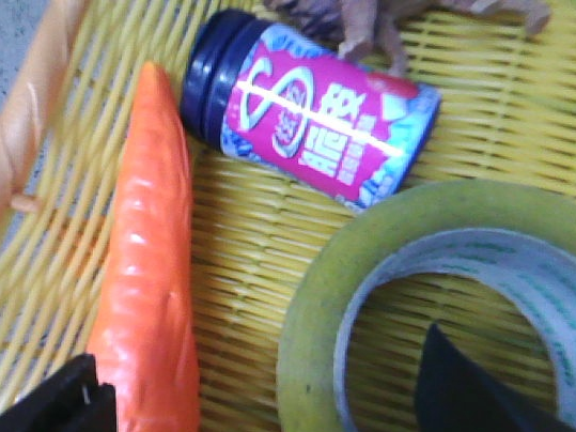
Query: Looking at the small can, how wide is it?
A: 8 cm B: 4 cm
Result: B
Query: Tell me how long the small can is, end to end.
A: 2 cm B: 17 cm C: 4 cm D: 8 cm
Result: D
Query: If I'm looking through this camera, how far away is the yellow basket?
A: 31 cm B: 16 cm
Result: B
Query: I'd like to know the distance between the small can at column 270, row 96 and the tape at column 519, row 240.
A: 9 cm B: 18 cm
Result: A
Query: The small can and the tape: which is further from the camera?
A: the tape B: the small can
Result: B
